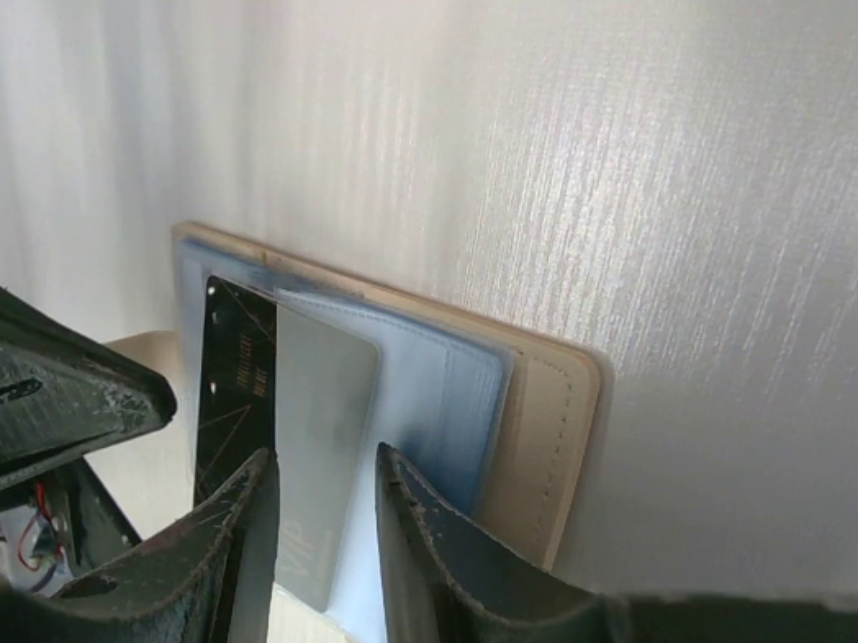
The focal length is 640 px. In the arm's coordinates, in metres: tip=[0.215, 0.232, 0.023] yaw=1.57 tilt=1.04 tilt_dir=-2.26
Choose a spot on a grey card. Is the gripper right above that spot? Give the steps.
Grey card: at (325, 365)
Spot straight below the gripper: (368, 449)
Gap right in the picture ~ -0.017 m
Gap up in the picture ~ 0.017 m
Picture right, in the arm's axes = (cos(yaw), sin(yaw)) = (cos(1.57), sin(1.57)) = (0.001, 1.000)
Picture up, in the arm's axes = (-sin(yaw), cos(yaw)) = (-1.000, 0.001)
Move = gap right * picture right + gap up * picture up = -0.017 * (0.001, 1.000) + 0.017 * (-1.000, 0.001) = (-0.017, -0.017) m
Target = tip + move = (0.215, 0.232) + (-0.017, -0.017) = (0.198, 0.215) m
Distance to move = sqrt((-0.017)**2 + (-0.017)**2) = 0.024 m
Lined up (within 0.02 m)? 0.024 >= 0.02, so no
